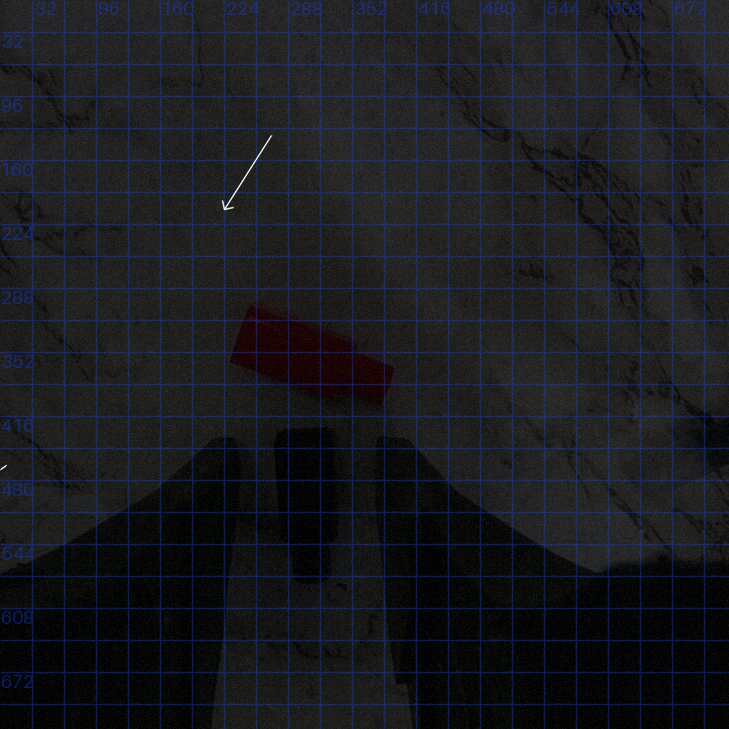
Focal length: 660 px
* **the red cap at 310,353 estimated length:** 3.4 cm
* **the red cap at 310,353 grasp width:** 1.4 cm
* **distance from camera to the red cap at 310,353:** 13.8 cm
